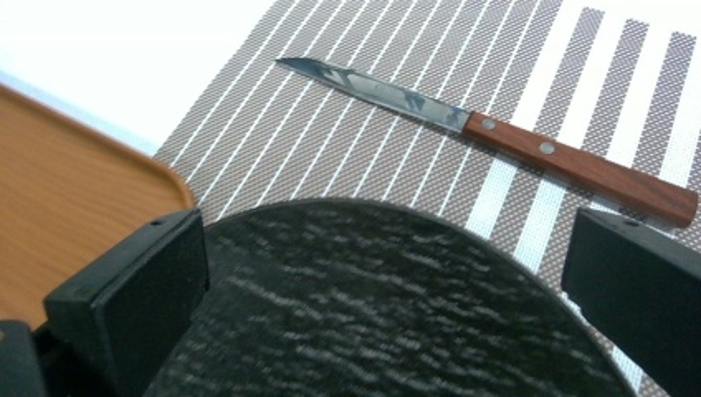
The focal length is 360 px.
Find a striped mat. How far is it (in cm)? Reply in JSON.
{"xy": [331, 141], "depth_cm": 17.6}
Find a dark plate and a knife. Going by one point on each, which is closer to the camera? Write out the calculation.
Dark plate: at (389, 305), depth: about 13.0 cm
Knife: at (496, 138), depth: about 16.0 cm
Depths: 13.0 < 16.0
Closer to the camera: dark plate
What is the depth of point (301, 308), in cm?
13.2
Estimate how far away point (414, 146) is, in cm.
17.2
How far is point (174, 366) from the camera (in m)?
0.13
